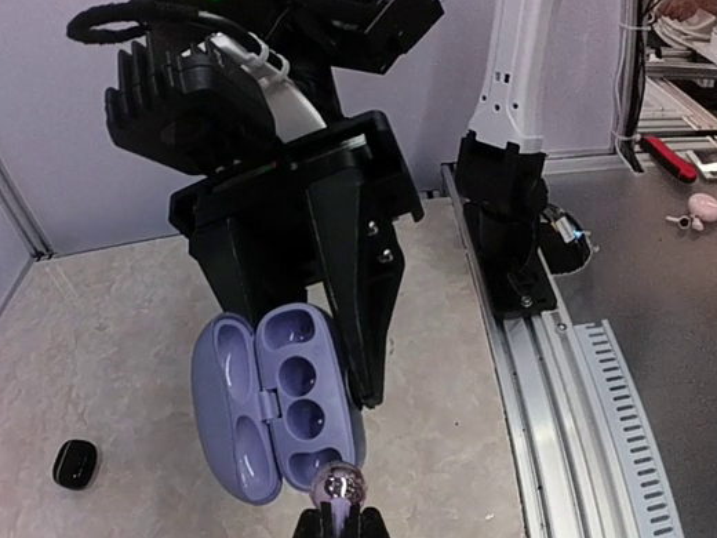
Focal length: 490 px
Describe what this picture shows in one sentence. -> A black robot gripper holds an open, hinged purple case with several hollows above a pale, marbled surface, with another robot arm's base on a metal rail nearby.
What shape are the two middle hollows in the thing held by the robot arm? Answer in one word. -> Round
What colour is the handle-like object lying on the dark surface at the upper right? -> Red and black
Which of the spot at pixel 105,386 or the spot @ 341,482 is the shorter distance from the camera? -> The spot @ 341,482.
